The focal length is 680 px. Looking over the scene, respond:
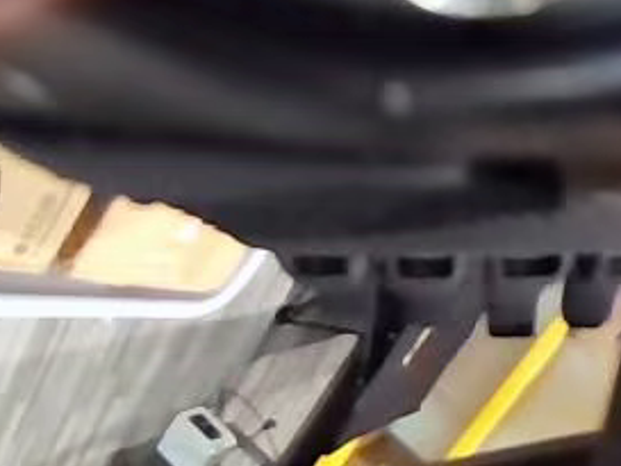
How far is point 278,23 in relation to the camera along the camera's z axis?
0.159ft

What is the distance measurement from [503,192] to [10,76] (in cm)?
3.5

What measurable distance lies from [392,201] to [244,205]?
0.042 ft

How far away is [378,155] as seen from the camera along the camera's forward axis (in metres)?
0.05

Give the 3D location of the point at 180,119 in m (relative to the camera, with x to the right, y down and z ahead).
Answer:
(-0.009, -0.007, 0.054)

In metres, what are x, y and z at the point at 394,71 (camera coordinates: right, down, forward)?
(0.006, -0.010, 0.048)

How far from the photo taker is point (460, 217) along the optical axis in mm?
60

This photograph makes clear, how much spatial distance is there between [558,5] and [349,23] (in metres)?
0.01

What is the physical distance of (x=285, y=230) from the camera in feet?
0.22

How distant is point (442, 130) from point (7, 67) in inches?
1.15

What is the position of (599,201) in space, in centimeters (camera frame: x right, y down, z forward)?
(2.4, -0.3, 5.5)

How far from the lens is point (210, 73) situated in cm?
5.1

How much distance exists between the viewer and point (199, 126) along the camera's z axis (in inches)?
2.12

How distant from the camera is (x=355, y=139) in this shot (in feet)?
0.17

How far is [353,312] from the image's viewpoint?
96mm

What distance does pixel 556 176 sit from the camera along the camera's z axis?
54mm
